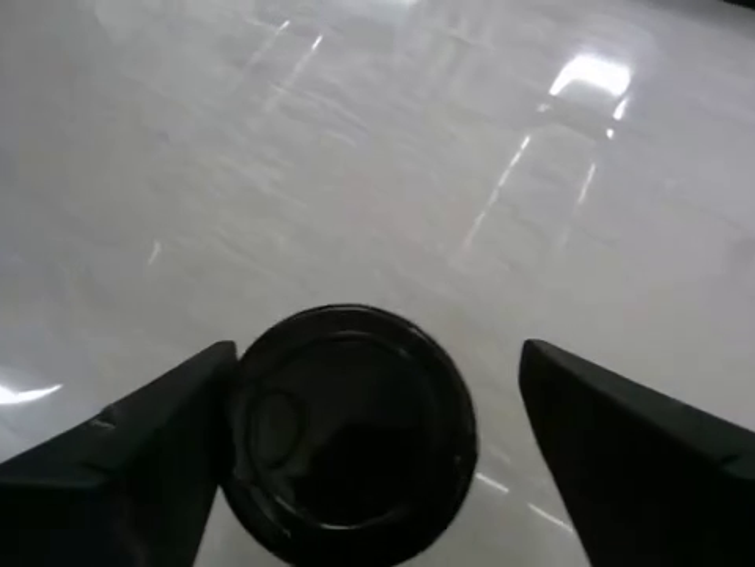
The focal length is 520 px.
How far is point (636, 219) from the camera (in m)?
0.229
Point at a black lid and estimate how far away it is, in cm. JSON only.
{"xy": [236, 426], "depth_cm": 8.8}
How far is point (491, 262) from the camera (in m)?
0.222
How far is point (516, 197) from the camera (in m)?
0.235
